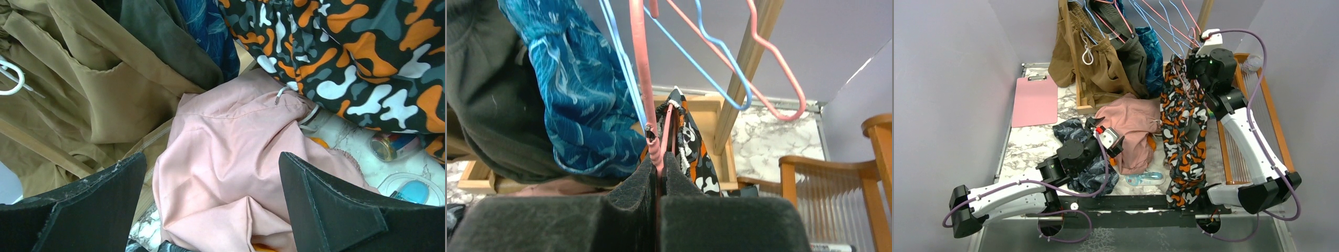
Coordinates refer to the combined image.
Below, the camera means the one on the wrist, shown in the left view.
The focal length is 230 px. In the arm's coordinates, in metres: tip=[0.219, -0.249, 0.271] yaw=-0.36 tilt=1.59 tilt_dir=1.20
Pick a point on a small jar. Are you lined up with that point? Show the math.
Small jar: at (385, 147)
Spot straight below the gripper: (263, 235)
Error right in the image ≈ 0.189 m
Error up in the image ≈ 0.109 m
Image right, in the arm's axes = (cos(yaw), sin(yaw)) = (cos(-0.36), sin(-0.36)) = (0.936, -0.352)
Image up, in the arm's axes = (-sin(yaw), cos(yaw)) = (0.352, 0.936)
Move = error right × image right + error up × image up = 0.189 × (0.936, -0.352) + 0.109 × (0.352, 0.936) = (0.215, 0.035) m
New position = tip + move = (0.219, -0.249) + (0.215, 0.035) = (0.434, -0.214) m
Length of the move = √(0.215² + 0.035²) = 0.218 m
Lined up (within 0.02 m)? 0.218 ≥ 0.02, so no
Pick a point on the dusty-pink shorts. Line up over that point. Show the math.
Dusty-pink shorts: at (230, 168)
Spot straight below the gripper: (263, 235)
Error right in the image ≈ -0.027 m
Error up in the image ≈ 0.077 m
Image right, in the arm's axes = (cos(yaw), sin(yaw)) = (cos(-0.36), sin(-0.36)) = (0.936, -0.352)
Image up, in the arm's axes = (-sin(yaw), cos(yaw)) = (0.352, 0.936)
Move = error right × image right + error up × image up = -0.027 × (0.936, -0.352) + 0.077 × (0.352, 0.936) = (0.002, 0.082) m
New position = tip + move = (0.219, -0.249) + (0.002, 0.082) = (0.221, -0.167) m
Length of the move = √(0.002² + 0.082²) = 0.082 m
Lined up before the move (within 0.02 m)? 0.082 ≥ 0.02, so no
